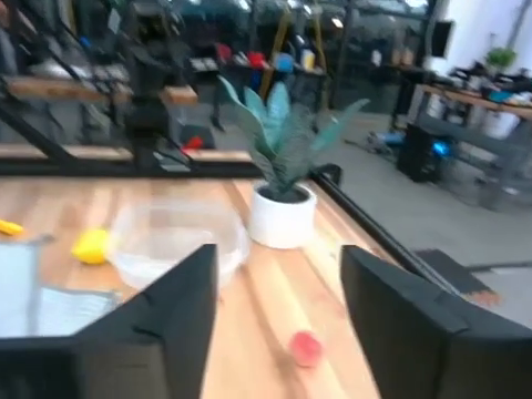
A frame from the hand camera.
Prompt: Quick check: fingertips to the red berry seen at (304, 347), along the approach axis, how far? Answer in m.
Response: 0.172

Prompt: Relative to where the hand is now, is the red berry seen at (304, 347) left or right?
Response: right

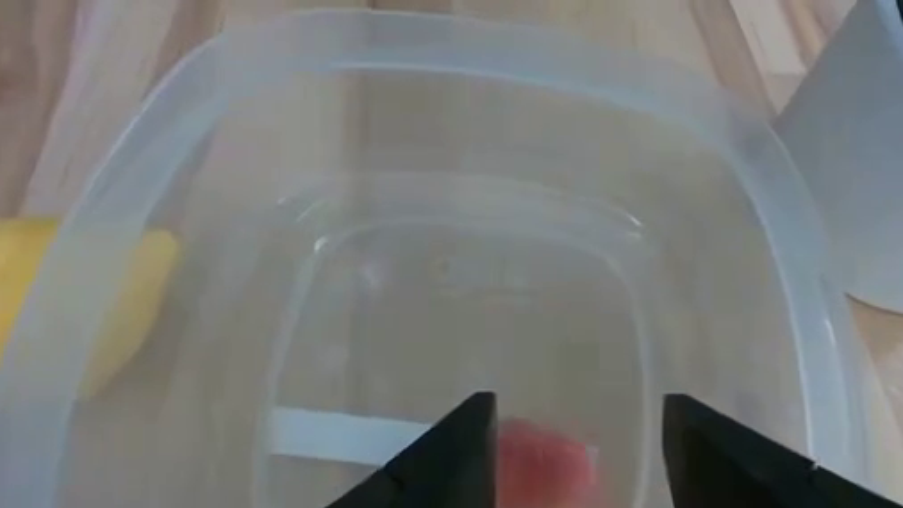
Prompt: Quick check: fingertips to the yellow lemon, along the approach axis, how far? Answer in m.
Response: 0.025

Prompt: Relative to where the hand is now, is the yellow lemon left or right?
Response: left

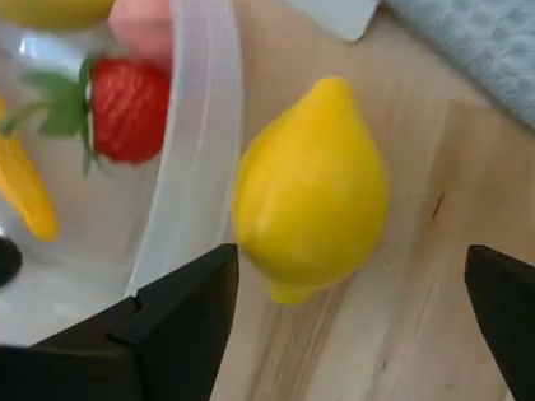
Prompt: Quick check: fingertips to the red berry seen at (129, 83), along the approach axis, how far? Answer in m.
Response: 0.020

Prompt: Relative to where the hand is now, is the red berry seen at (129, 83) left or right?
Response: left

